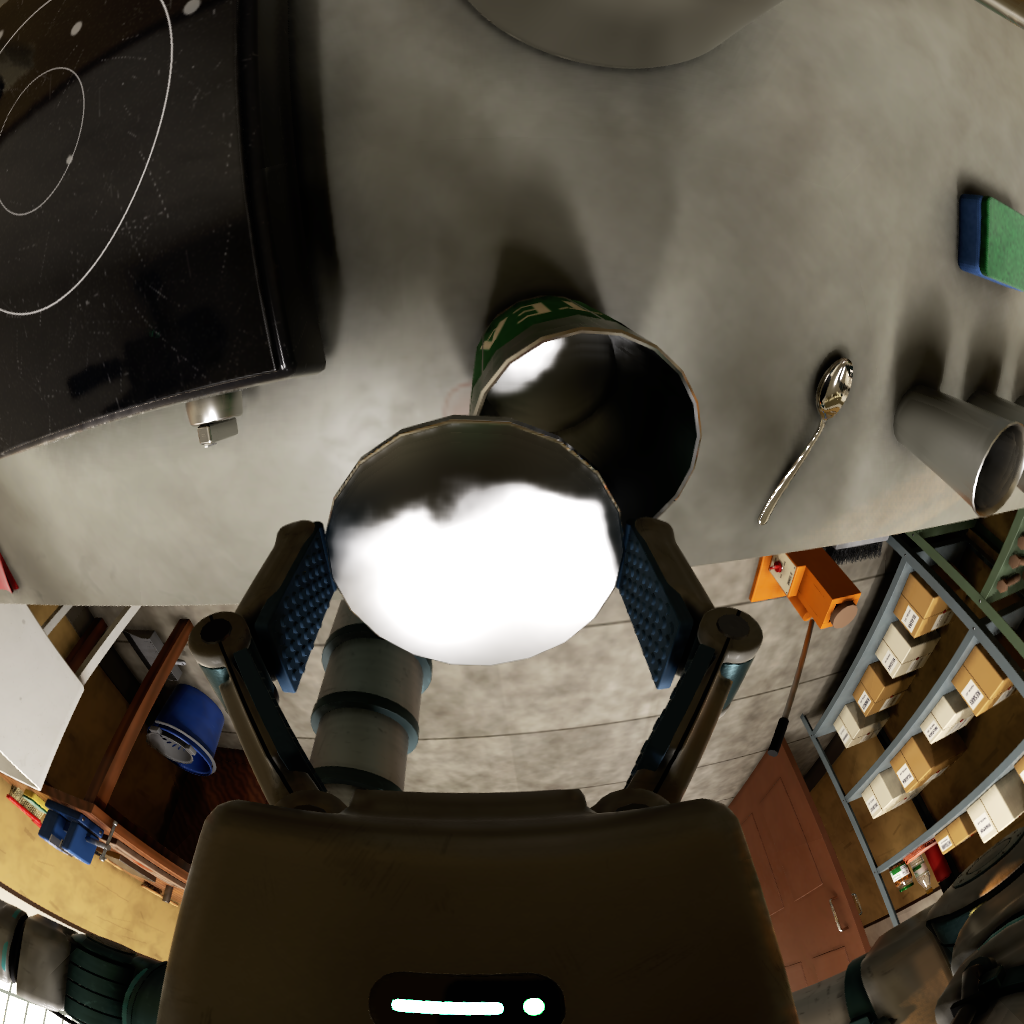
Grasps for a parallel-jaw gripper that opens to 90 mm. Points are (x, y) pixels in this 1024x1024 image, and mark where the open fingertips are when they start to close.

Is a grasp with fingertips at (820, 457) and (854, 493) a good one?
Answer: No

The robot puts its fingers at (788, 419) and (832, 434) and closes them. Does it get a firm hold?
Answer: Yes

